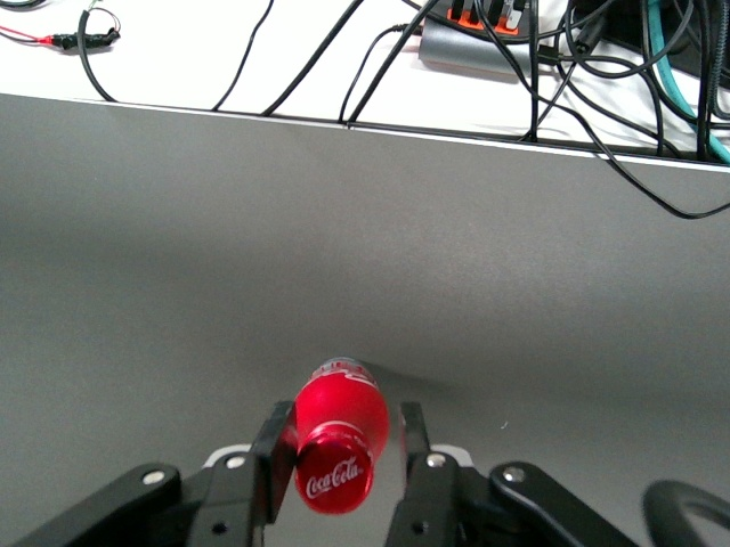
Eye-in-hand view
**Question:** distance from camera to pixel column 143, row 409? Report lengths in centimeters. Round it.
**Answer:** 31

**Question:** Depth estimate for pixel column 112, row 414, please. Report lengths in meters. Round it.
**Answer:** 0.31

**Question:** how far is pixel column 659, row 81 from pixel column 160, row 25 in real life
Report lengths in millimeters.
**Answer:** 415

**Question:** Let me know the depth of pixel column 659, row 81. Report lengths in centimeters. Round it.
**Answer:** 36

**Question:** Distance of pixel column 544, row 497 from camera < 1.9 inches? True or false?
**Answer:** False

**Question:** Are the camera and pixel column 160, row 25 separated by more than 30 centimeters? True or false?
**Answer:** True

